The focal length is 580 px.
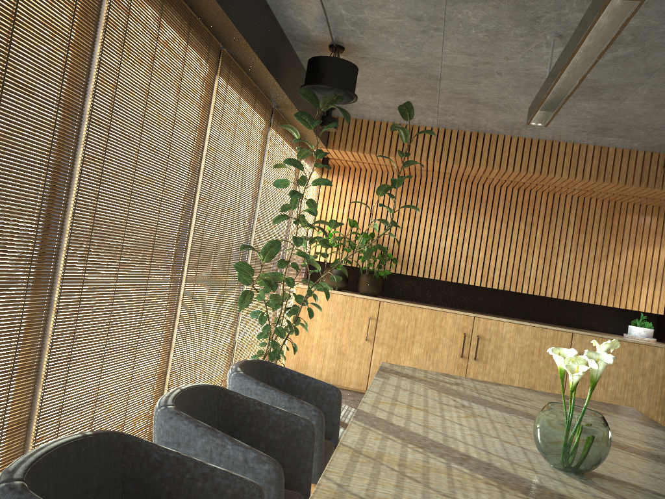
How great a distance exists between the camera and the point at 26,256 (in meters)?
2.54

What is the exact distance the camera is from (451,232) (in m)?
8.15

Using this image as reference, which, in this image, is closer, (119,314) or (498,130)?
(119,314)

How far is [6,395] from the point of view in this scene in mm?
2542

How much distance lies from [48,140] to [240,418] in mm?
1563

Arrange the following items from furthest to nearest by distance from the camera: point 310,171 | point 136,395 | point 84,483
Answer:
point 310,171, point 136,395, point 84,483

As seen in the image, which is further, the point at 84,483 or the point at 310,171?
the point at 310,171

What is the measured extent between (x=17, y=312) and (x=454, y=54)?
12.5 ft

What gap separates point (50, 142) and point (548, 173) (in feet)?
19.1

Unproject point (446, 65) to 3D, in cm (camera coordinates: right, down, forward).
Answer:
(101, -162, 508)

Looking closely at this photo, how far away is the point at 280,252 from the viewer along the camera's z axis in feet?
23.4

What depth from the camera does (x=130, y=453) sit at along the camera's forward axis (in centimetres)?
194

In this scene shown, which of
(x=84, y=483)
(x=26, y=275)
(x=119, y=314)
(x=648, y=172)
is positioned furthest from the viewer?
(x=648, y=172)

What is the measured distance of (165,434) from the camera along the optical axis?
7.52 feet

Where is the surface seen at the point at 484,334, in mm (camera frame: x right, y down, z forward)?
(1955, 1101, 7426)

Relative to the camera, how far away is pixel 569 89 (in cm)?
353

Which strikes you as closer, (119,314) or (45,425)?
(45,425)

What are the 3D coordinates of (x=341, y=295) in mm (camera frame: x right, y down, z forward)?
(118, 616, 7748)

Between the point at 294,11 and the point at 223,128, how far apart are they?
1062mm

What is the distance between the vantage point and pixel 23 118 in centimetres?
239

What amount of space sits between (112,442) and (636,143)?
6.48 meters

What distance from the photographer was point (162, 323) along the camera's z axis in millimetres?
3998

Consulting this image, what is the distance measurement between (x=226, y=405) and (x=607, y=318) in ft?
22.0
